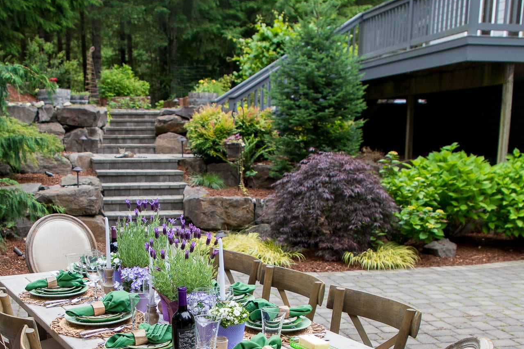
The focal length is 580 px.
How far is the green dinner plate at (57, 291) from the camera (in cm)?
302.7
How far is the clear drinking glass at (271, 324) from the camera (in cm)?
237.1
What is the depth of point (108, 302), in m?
2.684
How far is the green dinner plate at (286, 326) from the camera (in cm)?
245.3
